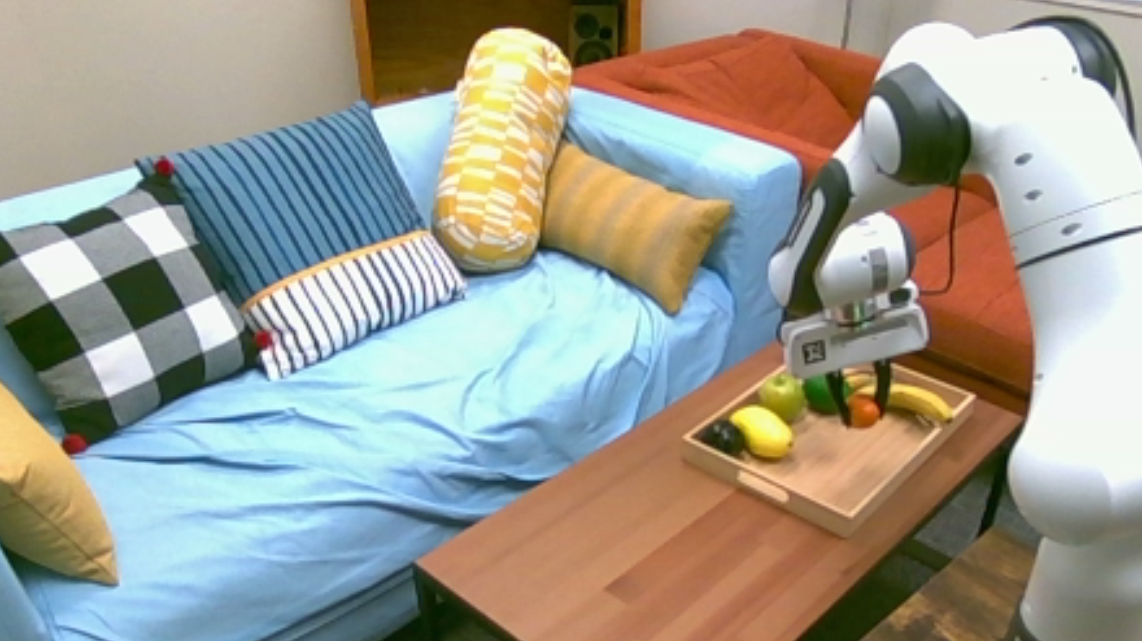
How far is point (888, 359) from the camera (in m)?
1.434
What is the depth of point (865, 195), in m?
1.084
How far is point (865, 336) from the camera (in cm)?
140.7
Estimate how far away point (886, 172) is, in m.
1.058
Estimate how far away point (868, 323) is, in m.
1.388
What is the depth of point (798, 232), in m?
1.197
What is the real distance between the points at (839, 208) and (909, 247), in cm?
17.8
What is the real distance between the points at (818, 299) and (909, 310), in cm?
21.7
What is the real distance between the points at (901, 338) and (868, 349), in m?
0.048
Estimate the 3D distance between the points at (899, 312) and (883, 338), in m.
0.042
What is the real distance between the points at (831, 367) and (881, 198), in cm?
37.2
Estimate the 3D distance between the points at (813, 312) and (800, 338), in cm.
14.7
